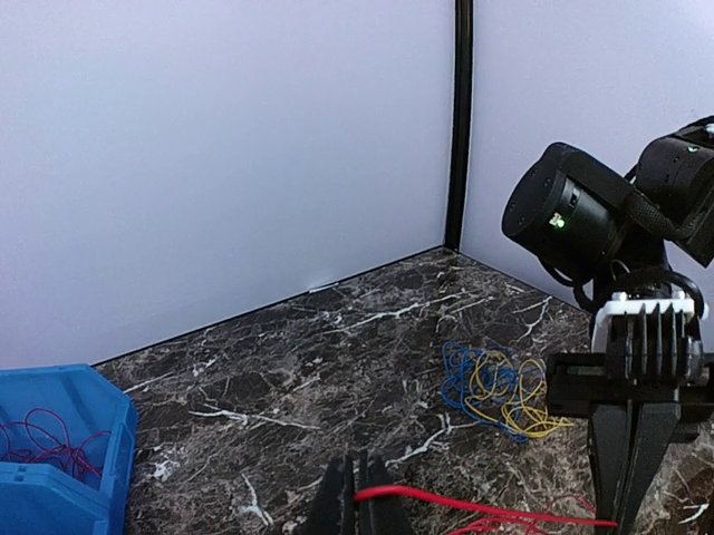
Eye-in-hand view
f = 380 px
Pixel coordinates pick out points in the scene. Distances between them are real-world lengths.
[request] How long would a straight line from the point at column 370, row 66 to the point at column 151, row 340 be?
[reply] distance from the point at column 370, row 66 to the point at column 151, row 340 is roughly 62.3cm
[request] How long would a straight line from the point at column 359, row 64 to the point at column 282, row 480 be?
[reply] distance from the point at column 359, row 64 to the point at column 282, row 480 is roughly 65.6cm
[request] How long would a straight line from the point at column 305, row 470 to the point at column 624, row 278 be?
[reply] distance from the point at column 305, row 470 to the point at column 624, row 278 is roughly 34.7cm
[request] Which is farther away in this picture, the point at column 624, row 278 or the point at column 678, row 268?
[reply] Between the point at column 624, row 278 and the point at column 678, row 268, the greater distance from the camera belongs to the point at column 678, row 268.
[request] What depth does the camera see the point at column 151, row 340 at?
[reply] The estimated depth of the point at column 151, row 340 from the camera is 58.3cm.
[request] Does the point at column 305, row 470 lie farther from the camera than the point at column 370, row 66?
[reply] no
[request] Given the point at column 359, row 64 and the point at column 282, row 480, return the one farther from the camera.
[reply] Seen from the camera, of the point at column 359, row 64 and the point at column 282, row 480 the further one is the point at column 359, row 64.
